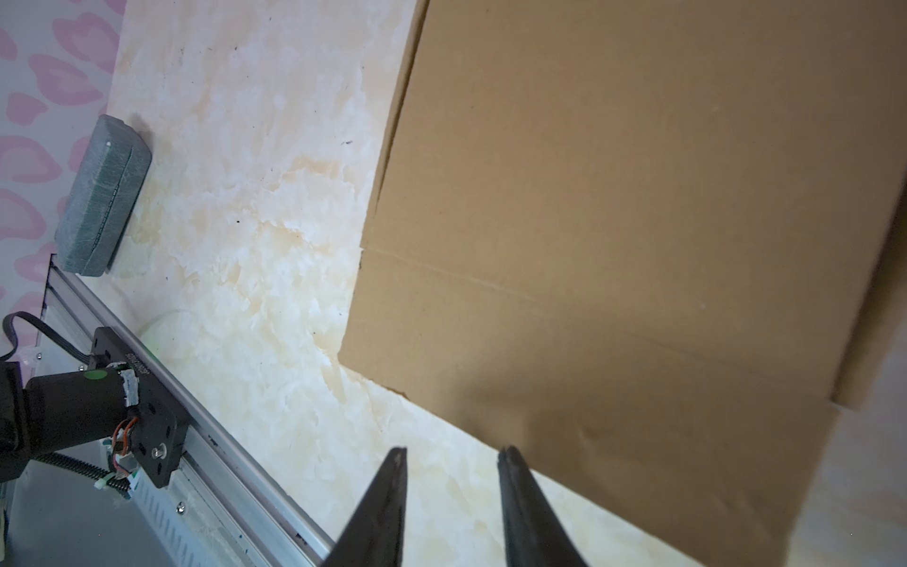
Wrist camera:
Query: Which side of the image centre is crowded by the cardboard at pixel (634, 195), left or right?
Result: right
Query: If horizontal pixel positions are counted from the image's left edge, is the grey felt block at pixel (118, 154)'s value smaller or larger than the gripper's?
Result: smaller
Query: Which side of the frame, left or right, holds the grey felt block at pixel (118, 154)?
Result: left
